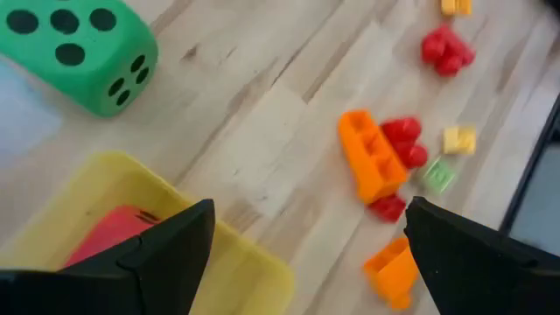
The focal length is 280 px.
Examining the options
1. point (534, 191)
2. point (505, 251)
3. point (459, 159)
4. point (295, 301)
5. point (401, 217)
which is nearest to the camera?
point (505, 251)

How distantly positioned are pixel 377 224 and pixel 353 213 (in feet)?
0.110

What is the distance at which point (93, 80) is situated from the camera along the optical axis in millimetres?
193

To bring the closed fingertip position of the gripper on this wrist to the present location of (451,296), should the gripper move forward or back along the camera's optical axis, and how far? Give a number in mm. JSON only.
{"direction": "back", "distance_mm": 30}

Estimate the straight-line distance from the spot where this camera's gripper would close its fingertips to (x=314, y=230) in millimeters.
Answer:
209

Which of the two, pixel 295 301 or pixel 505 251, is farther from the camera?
pixel 295 301

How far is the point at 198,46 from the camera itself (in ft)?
0.959

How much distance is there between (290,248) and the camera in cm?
29.9

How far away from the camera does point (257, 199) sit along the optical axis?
29.4 cm

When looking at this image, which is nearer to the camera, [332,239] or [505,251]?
[505,251]

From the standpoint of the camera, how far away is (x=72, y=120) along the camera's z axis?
25.2cm

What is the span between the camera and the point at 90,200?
250 millimetres

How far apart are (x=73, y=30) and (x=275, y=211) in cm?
22.3

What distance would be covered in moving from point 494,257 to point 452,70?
0.376m

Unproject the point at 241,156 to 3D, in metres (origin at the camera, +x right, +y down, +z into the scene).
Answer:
(-0.042, -0.004, 0.294)

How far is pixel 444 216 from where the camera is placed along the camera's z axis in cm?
8.7

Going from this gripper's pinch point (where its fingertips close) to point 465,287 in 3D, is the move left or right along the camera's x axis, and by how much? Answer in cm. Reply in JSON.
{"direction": "right", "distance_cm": 3.9}

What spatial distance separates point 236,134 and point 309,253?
5.84 inches

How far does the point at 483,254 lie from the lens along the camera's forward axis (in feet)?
0.224

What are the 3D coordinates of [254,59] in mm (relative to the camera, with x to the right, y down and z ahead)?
(-31, -110, 309)

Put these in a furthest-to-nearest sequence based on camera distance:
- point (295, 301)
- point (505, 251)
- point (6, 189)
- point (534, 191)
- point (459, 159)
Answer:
point (534, 191) > point (459, 159) > point (295, 301) > point (6, 189) > point (505, 251)

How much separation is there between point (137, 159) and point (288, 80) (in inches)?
6.94

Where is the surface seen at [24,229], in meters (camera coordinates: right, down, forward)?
(-0.216, 0.058, 0.234)

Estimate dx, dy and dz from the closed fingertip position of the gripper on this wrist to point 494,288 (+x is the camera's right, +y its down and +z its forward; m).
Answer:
(0.039, 0.011, -0.044)

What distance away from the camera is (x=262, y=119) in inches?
11.99

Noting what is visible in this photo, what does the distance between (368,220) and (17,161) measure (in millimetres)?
344
